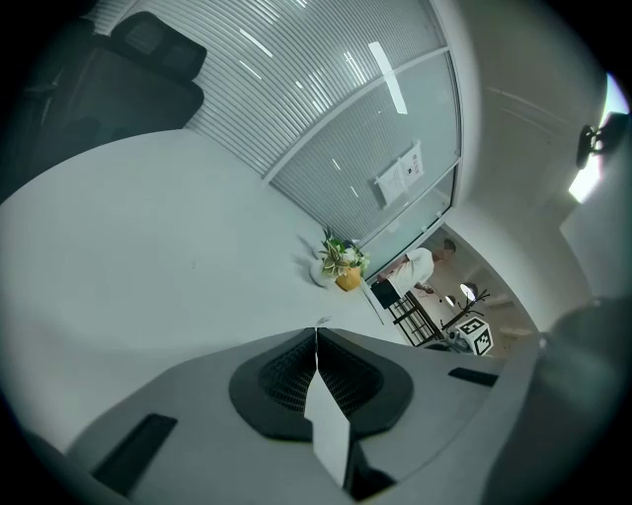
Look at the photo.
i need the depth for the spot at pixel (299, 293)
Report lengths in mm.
The spot at pixel (299, 293) has a depth from the camera of 248mm.

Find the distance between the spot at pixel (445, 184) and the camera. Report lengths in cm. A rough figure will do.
Measured from the camera, the spot at pixel (445, 184) is 140cm away.

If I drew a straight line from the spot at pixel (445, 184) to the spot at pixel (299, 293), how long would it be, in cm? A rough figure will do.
The straight-line distance between the spot at pixel (445, 184) and the spot at pixel (299, 293) is 223cm.

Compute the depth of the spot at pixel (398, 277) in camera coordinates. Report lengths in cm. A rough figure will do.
The camera is separated from the spot at pixel (398, 277) by 159cm.

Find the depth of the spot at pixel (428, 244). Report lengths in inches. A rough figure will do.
Relative to the camera, the spot at pixel (428, 244) sits at a depth of 95in.

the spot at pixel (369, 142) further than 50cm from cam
yep

